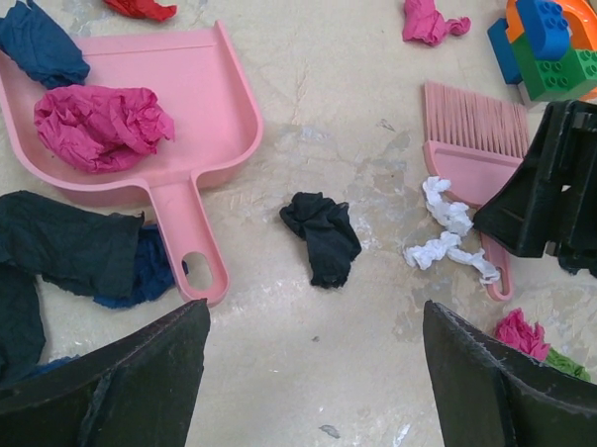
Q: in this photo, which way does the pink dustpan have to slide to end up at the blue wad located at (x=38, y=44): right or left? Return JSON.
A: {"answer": "left"}
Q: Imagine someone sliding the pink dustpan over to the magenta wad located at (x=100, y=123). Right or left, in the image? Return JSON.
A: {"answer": "left"}
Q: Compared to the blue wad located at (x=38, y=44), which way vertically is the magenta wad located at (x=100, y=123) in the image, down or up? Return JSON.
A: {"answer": "down"}
